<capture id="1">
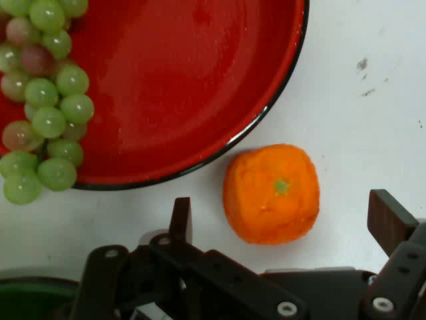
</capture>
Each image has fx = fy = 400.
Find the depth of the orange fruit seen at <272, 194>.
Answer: about 0.212 m
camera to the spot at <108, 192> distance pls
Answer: about 0.260 m
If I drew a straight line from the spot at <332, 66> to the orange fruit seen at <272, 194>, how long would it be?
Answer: about 0.113 m
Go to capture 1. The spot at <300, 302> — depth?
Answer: about 0.093 m
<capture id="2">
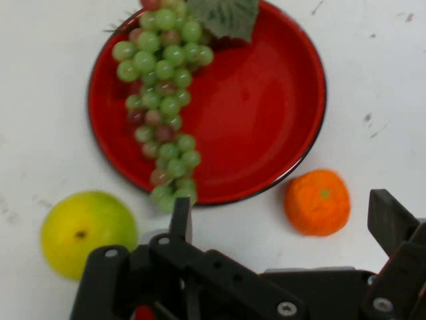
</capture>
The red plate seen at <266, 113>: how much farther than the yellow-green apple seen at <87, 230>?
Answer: about 0.078 m
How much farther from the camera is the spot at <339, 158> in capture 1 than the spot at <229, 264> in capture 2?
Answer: 0.149 m
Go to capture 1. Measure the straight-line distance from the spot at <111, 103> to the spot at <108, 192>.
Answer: about 0.058 m
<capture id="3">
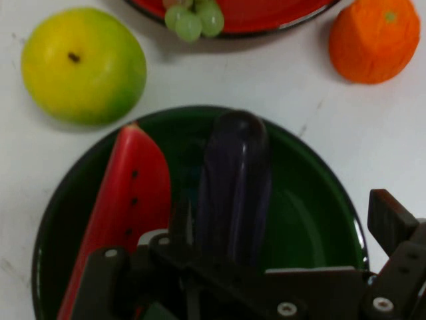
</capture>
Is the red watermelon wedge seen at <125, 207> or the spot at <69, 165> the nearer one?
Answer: the red watermelon wedge seen at <125, 207>
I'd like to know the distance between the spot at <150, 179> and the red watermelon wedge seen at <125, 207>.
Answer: about 0.029 m
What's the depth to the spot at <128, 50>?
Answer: about 0.271 m
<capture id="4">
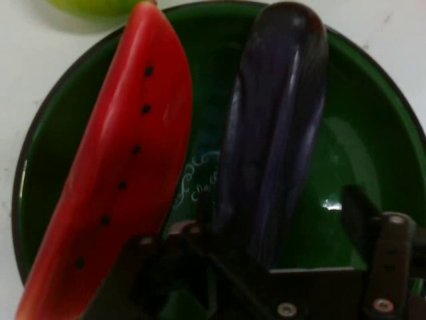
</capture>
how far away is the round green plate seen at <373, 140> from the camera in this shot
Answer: about 0.226 m
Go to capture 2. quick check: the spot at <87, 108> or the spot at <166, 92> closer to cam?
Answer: the spot at <166, 92>
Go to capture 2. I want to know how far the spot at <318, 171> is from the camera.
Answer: about 0.362 m
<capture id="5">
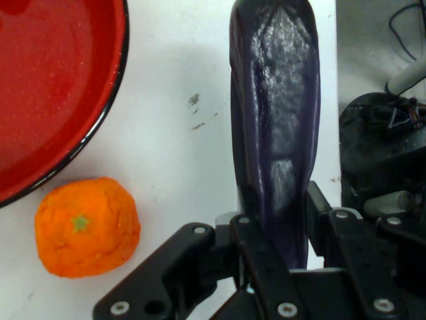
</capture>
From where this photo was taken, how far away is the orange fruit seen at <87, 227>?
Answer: about 0.222 m
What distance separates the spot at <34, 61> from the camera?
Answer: about 0.280 m
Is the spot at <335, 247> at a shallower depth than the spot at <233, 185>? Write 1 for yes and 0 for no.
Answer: 1
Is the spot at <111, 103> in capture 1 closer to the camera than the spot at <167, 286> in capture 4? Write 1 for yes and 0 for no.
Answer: 0
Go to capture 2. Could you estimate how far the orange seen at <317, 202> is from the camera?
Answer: about 0.344 m
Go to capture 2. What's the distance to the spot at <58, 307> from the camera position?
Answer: about 0.382 m
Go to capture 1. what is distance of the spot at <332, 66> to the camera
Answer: about 0.273 m
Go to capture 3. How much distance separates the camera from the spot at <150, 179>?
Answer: about 0.250 m
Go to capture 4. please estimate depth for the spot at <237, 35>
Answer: about 0.228 m
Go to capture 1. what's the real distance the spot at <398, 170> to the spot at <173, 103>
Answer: about 0.152 m
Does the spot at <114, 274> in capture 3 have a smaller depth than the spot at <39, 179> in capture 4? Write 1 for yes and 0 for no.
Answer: 1
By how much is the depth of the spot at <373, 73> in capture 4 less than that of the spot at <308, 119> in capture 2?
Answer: 0.177 m
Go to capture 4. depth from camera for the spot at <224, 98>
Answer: about 0.239 m
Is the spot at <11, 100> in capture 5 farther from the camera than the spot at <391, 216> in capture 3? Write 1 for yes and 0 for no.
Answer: 1
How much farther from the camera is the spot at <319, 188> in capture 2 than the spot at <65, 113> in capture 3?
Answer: 0.075 m
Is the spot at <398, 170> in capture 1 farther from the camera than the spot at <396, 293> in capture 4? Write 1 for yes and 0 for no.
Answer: 1
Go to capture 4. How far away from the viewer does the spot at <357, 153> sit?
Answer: about 0.233 m
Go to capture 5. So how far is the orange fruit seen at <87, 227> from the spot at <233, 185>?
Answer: about 0.102 m
